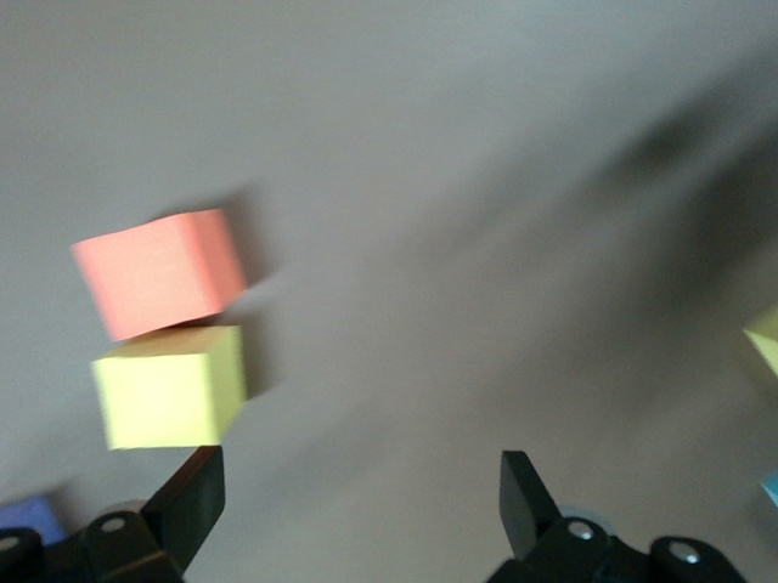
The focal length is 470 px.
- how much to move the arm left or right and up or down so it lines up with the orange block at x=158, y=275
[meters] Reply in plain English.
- Aiming the tool tip at the orange block at x=158, y=275 without moving forward requires 0.121 metres left and 0.065 metres up.
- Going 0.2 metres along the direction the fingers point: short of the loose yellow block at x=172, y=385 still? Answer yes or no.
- no
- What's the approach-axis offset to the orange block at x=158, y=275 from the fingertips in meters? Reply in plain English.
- The forward distance from the fingertips along the approach axis to the orange block at x=158, y=275 is 0.105 metres.
